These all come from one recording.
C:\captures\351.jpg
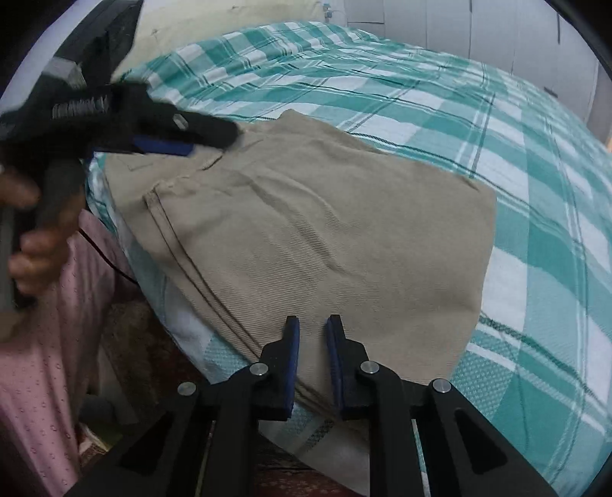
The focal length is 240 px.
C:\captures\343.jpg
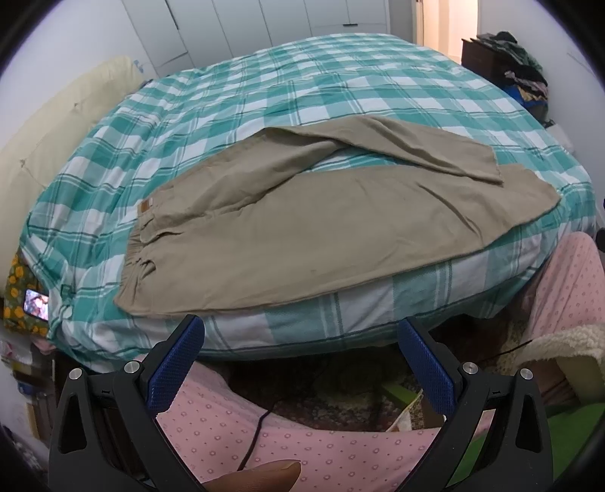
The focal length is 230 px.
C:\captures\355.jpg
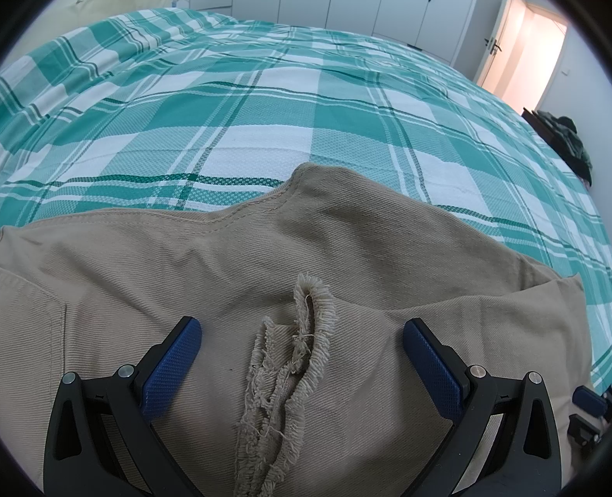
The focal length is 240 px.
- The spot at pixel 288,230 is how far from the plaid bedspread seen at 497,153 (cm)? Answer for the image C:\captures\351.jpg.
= 29.9
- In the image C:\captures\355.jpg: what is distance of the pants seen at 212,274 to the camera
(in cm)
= 10.7
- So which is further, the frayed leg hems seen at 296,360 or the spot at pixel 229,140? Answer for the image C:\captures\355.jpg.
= spot at pixel 229,140
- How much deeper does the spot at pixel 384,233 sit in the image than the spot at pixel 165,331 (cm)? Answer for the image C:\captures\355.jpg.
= 3.1
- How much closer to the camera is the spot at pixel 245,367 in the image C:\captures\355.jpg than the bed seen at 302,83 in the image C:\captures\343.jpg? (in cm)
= 60.4
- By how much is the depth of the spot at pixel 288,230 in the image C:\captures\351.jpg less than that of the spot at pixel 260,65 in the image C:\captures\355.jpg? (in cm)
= 15.1
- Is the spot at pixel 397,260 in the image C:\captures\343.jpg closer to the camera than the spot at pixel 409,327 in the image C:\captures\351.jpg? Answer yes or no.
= No.
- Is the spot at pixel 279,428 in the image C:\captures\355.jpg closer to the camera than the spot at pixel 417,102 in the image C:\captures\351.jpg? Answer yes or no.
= Yes.
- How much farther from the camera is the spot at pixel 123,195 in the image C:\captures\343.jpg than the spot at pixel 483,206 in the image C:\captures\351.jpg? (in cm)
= 39.0
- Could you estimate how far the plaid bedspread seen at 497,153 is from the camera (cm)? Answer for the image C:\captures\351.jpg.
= 21.2
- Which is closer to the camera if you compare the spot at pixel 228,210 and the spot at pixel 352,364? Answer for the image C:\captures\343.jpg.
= spot at pixel 228,210
